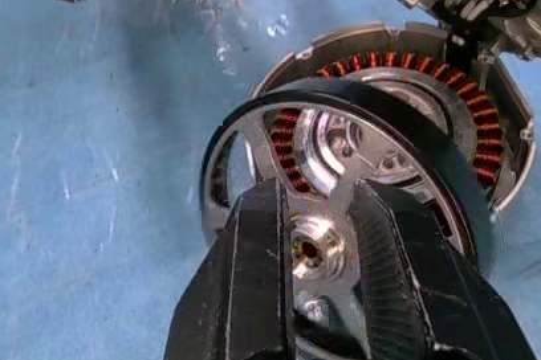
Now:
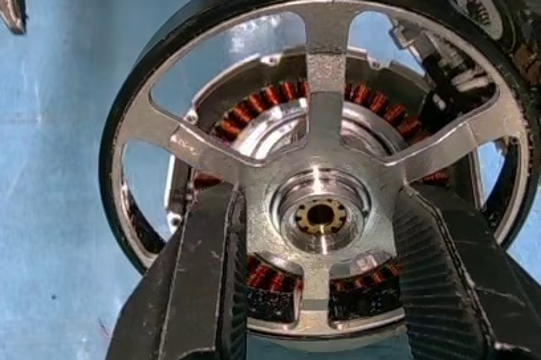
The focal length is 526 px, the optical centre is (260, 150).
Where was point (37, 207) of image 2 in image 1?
[138, 241]
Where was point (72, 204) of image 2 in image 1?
[167, 229]
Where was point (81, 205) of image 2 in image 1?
[175, 228]
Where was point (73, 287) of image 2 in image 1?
hidden
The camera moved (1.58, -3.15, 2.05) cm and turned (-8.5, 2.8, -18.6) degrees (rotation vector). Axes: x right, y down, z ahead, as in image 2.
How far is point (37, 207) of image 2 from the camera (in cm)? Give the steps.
Same point in image 1: (138, 241)
Lens distortion: small
With the camera's turn undone = (138, 241) rotated by (8.5, -2.8, 18.6) degrees = (102, 116)
Disparity in y = 116 - 207 = -91 px
Pixels from centre = 116 - 150 = -34 px
Depth = (focal length * move down - pixels from centre * move ahead) / disparity = (526 * (-3.15) - (-34) * 2.05) / (-91) = (-1656.9 - (-69.7)) / (-91) = -1587.2 / (-91) = 17.4 cm
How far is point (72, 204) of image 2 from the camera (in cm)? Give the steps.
Same point in image 1: (167, 229)
Lens distortion: small
With the camera's turn undone = (167, 229) rotated by (8.5, -2.8, 18.6) degrees = (133, 114)
Disparity in y = 114 - 204 = -90 px
Pixels from centre = 114 - 150 = -36 px
Depth = (focal length * move down - pixels from centre * move ahead) / disparity = (526 * (-3.15) - (-36) * 2.05) / (-90) = (-1656.9 - (-73.8)) / (-90) = -1583.1 / (-90) = 17.6 cm
